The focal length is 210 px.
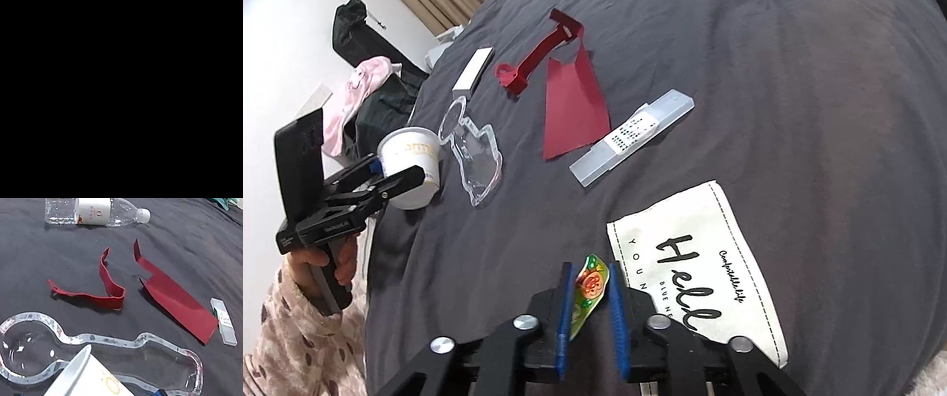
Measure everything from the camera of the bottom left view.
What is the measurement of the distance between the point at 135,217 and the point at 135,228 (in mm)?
30

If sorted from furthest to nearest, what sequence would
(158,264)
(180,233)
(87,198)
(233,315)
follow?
(180,233)
(87,198)
(158,264)
(233,315)

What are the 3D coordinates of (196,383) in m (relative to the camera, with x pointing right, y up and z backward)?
(0.068, -0.071, -0.164)

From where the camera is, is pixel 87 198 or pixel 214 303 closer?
pixel 214 303

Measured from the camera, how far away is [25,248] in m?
0.29

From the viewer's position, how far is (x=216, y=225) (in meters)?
0.68

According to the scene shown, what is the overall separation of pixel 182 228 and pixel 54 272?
0.38 m

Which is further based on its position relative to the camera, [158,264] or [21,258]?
[158,264]

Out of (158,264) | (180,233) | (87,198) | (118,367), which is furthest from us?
(180,233)

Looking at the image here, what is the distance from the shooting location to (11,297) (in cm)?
20.1

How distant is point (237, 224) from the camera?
868mm

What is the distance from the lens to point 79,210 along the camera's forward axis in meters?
0.36

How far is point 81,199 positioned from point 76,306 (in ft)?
0.80

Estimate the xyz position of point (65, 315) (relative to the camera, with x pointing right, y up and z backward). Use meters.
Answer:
(-0.053, -0.017, -0.194)

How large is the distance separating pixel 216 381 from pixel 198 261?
237mm

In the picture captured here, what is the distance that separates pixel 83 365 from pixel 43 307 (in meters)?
0.13

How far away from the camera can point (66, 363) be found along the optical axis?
0.485ft

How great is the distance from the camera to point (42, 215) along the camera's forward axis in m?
0.42

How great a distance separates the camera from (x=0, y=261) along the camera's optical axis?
25.3cm

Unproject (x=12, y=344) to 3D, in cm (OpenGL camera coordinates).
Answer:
(-9.0, -3.6, -15.1)

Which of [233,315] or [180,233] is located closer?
[233,315]

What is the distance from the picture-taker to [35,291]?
0.705 feet

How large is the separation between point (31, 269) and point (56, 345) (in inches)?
5.09
